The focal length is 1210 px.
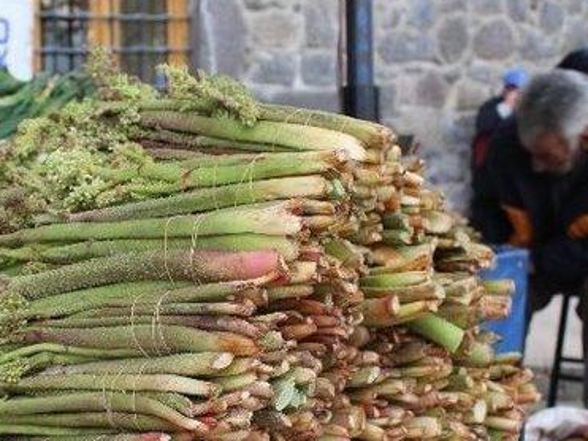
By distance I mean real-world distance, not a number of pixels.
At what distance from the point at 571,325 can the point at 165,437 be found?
6057 mm

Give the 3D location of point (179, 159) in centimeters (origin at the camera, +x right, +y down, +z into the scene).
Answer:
(-19, -10, 202)

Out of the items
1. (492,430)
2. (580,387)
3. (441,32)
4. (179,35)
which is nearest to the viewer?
(492,430)

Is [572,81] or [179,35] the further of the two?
[179,35]

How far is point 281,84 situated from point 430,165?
5.22ft

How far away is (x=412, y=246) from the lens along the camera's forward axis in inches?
87.1

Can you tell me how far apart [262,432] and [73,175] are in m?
0.56

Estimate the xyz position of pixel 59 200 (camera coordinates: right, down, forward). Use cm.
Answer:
(-39, -3, 202)

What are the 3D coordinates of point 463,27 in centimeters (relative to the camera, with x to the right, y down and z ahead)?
(120, -137, 875)

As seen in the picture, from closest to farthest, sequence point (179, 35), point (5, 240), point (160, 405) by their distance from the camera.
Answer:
point (160, 405)
point (5, 240)
point (179, 35)

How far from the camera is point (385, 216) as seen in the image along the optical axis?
215cm

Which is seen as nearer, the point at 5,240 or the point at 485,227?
the point at 5,240

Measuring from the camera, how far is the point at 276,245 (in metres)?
1.73

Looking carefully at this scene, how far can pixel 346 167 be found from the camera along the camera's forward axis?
189cm

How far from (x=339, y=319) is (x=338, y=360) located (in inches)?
4.5

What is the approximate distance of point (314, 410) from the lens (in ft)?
6.35

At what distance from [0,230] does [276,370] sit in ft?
2.06

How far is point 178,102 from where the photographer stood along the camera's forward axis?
216 cm

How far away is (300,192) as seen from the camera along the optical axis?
181 cm

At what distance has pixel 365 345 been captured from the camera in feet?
7.08

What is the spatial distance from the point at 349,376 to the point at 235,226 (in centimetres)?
45

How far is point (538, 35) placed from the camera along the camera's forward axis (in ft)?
30.7

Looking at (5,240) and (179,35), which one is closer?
(5,240)
